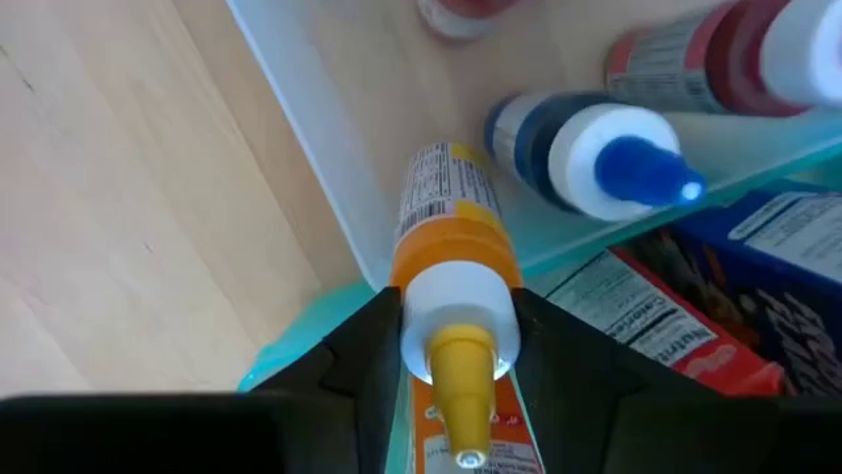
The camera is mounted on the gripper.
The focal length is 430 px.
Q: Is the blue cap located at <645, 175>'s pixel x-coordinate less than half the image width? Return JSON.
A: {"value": "no"}
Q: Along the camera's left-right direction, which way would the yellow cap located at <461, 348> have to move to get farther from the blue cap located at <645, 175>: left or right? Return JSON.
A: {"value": "left"}
